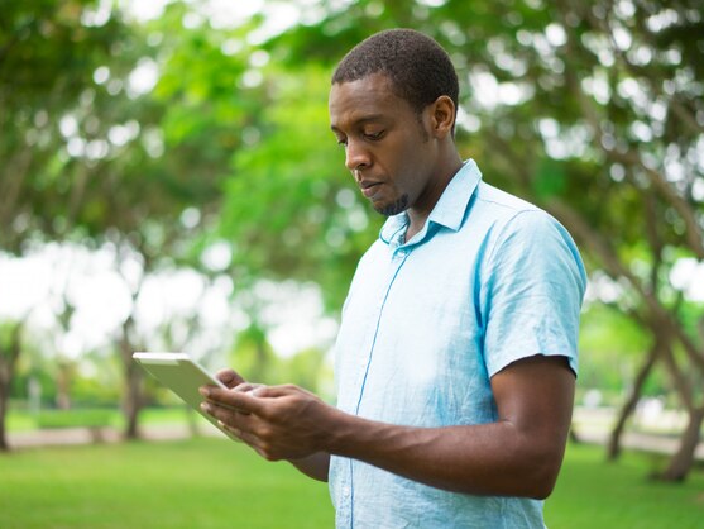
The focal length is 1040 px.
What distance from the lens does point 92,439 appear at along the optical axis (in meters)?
31.0

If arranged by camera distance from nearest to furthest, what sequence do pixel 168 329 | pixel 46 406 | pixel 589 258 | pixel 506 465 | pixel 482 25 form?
pixel 506 465 < pixel 482 25 < pixel 589 258 < pixel 168 329 < pixel 46 406

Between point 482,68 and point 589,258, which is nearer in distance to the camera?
point 482,68

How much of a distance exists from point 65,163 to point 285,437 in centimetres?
2332

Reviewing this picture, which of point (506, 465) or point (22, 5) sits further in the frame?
point (22, 5)

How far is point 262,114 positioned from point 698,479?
12.2 meters

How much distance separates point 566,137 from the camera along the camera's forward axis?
17.2 meters

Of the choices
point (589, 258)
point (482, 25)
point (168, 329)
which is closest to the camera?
point (482, 25)

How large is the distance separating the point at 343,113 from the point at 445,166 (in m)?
0.28

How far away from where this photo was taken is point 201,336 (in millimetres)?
34717

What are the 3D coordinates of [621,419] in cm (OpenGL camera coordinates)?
(597, -343, -2315)

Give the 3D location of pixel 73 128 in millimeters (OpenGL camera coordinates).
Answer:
(-6135, 2998, -22960)

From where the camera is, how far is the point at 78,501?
47.2 feet

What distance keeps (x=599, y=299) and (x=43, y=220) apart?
1373cm

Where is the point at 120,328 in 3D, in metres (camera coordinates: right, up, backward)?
(-6.69, -1.85, -30.13)

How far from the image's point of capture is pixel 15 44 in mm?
14781

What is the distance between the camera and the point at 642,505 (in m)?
14.6

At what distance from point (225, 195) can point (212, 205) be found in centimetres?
108

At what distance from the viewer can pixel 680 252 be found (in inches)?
869

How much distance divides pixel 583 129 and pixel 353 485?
1564cm

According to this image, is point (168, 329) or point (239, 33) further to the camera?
point (168, 329)

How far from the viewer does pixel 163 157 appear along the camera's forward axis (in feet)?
87.6

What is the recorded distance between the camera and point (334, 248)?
23.2 metres
